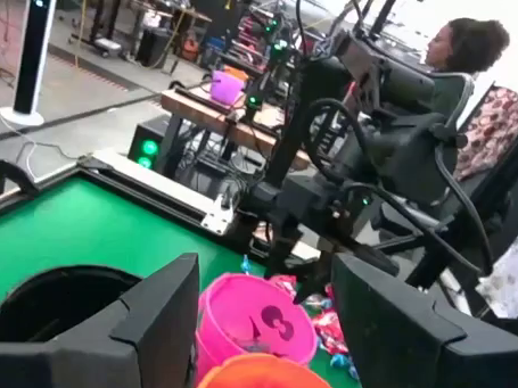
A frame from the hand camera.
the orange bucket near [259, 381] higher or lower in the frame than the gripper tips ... lower
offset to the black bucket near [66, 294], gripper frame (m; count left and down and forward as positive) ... 0.186, 0.156, 0.227
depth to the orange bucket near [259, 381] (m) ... 0.369
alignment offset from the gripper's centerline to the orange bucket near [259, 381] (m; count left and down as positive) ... -0.011, 0.234
